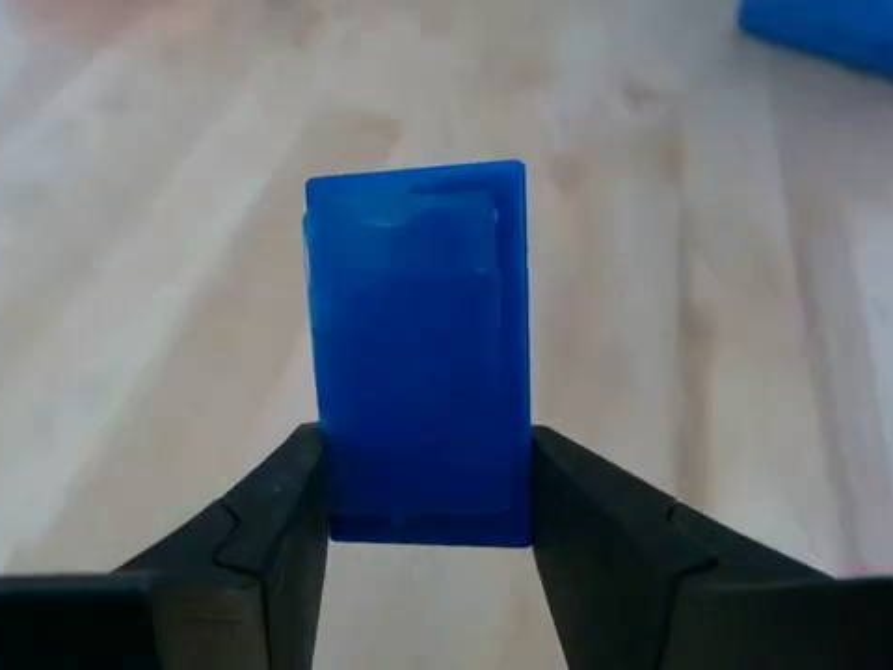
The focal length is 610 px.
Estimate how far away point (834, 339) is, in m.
0.230
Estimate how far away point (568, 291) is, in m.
0.244
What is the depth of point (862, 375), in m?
0.221
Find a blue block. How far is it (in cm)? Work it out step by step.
Position in the image: (412, 231)
Opposite edges: (414, 169), (421, 541)
Size in pixels = √((421 − 414)² + (541 − 169)²) = 372 px
Physical size ≈ 5.8 cm
Depth = focal length × physical size / size in pixels = 610 × 5.8 / 372 = 9.5 cm
